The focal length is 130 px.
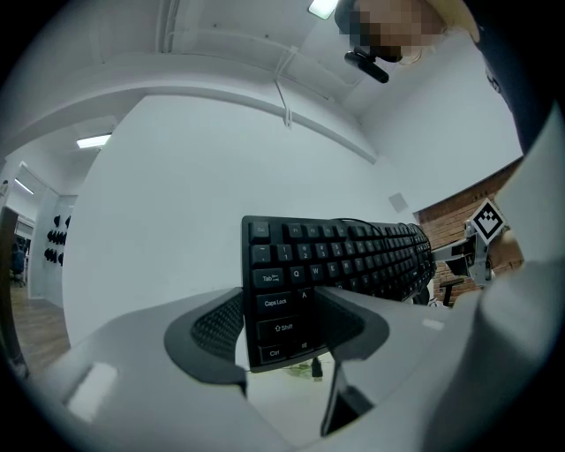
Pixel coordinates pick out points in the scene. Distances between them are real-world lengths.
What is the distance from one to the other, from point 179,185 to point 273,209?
1.223ft

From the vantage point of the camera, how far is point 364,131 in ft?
5.42

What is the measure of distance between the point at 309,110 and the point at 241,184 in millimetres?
1087

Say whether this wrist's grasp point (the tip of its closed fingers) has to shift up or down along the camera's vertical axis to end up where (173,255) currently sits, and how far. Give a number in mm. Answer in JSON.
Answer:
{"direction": "down", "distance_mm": 45}

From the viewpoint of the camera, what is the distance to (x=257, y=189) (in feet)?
1.79

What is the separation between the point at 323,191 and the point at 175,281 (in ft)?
2.59

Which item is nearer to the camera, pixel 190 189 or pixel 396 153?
pixel 190 189

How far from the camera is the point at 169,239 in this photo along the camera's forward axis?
346 millimetres

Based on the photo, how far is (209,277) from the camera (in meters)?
0.37

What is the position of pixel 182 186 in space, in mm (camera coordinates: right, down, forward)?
(-358, -135, 409)

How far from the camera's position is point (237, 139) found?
0.58 metres

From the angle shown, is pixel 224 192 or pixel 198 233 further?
pixel 224 192

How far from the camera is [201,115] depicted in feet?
1.76

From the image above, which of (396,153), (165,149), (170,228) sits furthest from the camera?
(396,153)

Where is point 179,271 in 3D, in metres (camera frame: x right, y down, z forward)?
(-0.307, 0.145, 0.334)

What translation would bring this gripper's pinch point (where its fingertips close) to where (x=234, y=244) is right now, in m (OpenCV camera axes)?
(-0.168, 0.016, 0.328)

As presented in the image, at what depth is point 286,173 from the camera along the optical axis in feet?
2.14

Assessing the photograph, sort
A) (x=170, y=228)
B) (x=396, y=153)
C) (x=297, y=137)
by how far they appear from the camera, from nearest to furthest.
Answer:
(x=170, y=228) < (x=297, y=137) < (x=396, y=153)

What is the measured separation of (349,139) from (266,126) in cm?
91.0

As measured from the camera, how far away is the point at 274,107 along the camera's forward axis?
76.7 centimetres

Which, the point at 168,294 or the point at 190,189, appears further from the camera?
the point at 190,189

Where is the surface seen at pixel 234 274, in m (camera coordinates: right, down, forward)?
(-0.152, 0.167, 0.405)

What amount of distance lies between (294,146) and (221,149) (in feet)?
1.49

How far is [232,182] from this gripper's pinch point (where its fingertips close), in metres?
0.50

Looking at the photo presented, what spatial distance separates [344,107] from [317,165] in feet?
5.89

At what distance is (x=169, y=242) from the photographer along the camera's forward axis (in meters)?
0.34

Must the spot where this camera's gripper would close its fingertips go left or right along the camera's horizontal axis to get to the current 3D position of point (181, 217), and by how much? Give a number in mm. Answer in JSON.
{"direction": "left", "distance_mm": 339}
